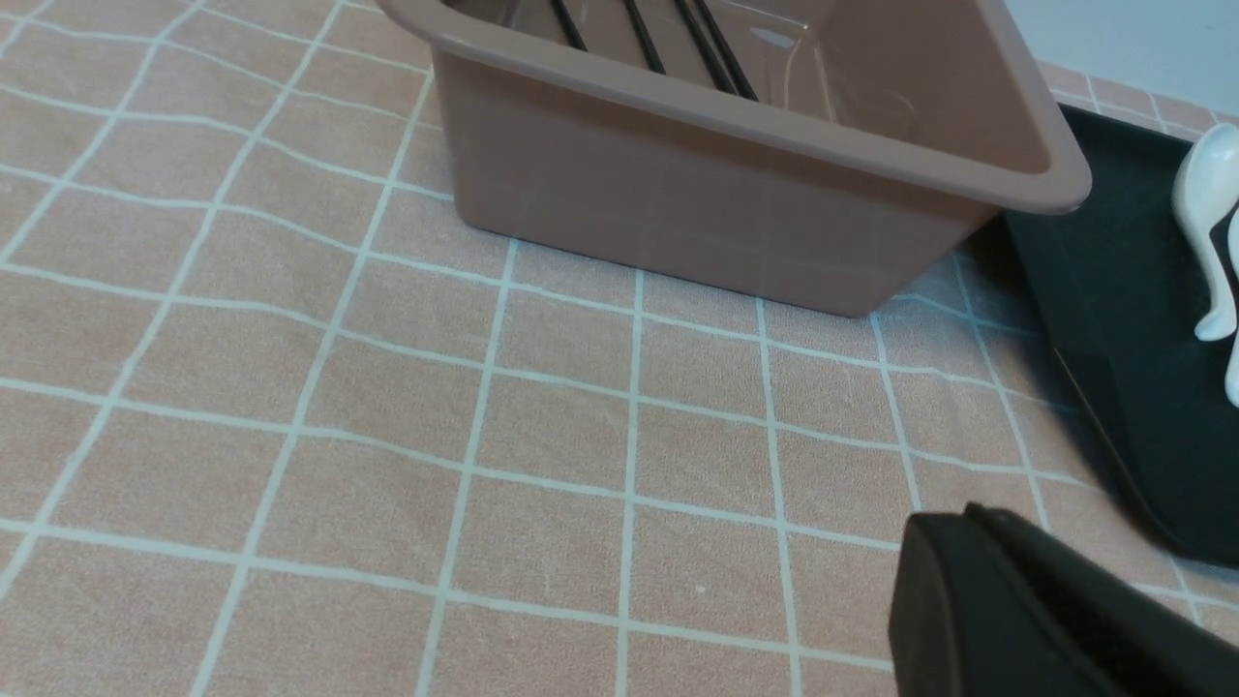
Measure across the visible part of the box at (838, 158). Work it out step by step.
Actual span ≈ 20.5 cm
Endpoints: (450, 158), (1084, 158)
Span in the image = 1084 − 450 = 634 px
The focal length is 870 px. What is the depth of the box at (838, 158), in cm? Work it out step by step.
Distance from the camera = focal length × actual span / span in the image = 870 × 20.5 / 634 = 28.1 cm
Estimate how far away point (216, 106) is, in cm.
31.7
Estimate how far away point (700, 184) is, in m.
0.275
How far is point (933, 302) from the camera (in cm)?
35.6
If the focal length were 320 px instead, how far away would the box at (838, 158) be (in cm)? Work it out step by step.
Distance from the camera = focal length × actual span / span in the image = 320 × 20.5 / 634 = 10.3 cm
